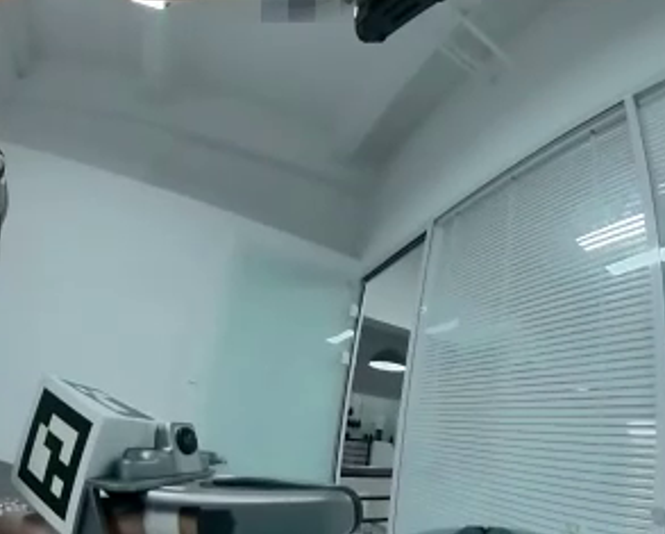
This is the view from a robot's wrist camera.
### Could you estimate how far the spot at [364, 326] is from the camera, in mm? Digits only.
3004

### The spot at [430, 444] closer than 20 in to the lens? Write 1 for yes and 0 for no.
0

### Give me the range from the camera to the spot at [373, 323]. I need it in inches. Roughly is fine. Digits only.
121

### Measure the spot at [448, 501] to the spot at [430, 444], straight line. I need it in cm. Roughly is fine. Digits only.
25

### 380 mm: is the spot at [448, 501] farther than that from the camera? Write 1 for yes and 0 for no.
1

